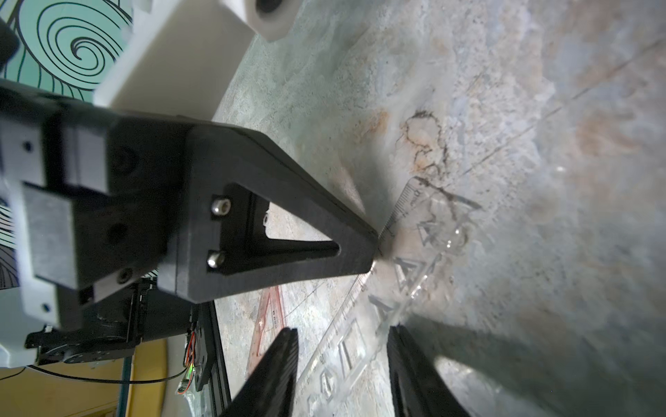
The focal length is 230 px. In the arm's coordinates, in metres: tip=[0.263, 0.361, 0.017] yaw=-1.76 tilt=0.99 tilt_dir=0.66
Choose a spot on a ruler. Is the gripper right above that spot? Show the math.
Ruler: pixel (424, 236)
Where the gripper would land: (370, 328)
Error right in the picture ≈ 0.028 m
Error up in the picture ≈ 0.039 m
Picture right, in the arm's axes = (cos(yaw), sin(yaw)) = (cos(-1.76), sin(-1.76)) = (-0.188, -0.982)
Picture up, in the arm's axes = (-sin(yaw), cos(yaw)) = (0.982, -0.188)
Move = error right · picture right + error up · picture up = 0.028 · (-0.188, -0.982) + 0.039 · (0.982, -0.188) = (0.033, -0.035) m
Goal = tip + move = (0.263, 0.361) + (0.033, -0.035) = (0.296, 0.326) m
Length of the move = √(0.033² + (-0.035)²) = 0.048 m
Lined up (within 0.02 m)? 0.048 ≥ 0.02, so no
